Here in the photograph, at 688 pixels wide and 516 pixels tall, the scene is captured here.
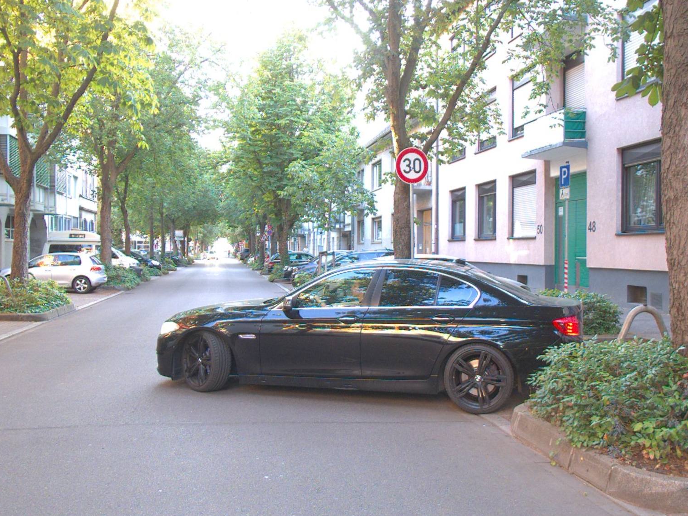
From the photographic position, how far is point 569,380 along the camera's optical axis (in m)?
5.79

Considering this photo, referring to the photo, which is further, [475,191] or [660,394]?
[475,191]

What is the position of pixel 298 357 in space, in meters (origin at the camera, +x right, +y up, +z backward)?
(-0.48, -1.00, -7.76)

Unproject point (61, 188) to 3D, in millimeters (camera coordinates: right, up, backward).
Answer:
(-16594, 3895, -42712)

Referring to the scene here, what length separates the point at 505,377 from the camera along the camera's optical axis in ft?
23.6

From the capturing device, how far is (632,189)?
17.4m

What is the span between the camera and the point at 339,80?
46.1 feet

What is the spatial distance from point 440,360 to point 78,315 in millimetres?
13566

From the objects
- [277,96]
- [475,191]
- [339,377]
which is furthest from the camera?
[277,96]

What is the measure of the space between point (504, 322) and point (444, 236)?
23725 mm

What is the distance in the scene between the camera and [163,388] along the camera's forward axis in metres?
8.19

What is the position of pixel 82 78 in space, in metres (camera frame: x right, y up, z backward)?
(-7.14, 4.68, -19.85)

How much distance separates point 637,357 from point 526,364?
1569 millimetres

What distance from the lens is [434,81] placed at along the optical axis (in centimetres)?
1495

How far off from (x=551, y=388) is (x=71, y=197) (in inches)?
1983

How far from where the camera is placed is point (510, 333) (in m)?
7.32

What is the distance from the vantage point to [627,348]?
19.6ft

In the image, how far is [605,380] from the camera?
563cm

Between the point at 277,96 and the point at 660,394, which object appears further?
the point at 277,96

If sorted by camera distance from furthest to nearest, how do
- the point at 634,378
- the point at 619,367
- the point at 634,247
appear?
the point at 634,247, the point at 619,367, the point at 634,378

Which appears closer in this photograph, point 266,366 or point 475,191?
point 266,366

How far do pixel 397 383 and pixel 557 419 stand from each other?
1.85 m

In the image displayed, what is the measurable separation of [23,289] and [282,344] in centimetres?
1225
